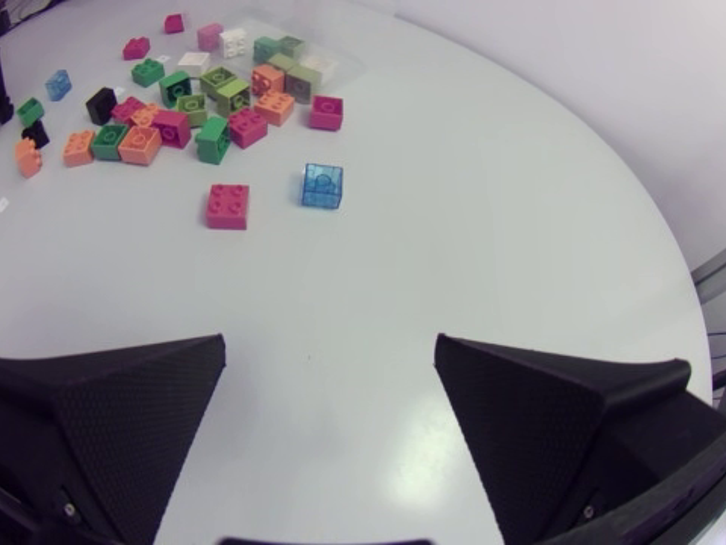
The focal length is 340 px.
**Any idea how far the red brick at (227,205) is from point (440,353) in millimetres? Leave out the unit.**
207

**Point (226,338) nearer to the lens than point (79,112)?**
Yep.

**Which of these two is further from the camera: the red brick at (227,205), point (617,279)?**
point (617,279)

**What distance separates point (372,509) from point (617,279) in millimetres? Leave out the unit.**
384

**How much distance separates the camera from point (440,353) in millimetres? Leave out the unit.**
104

**Tell me the distance from the camera to point (372,509). In millimetres, please. Leave out the unit.**
196

**Determine whether point (330,74) is located at a distance greater than 700mm from the camera.**
Nope.

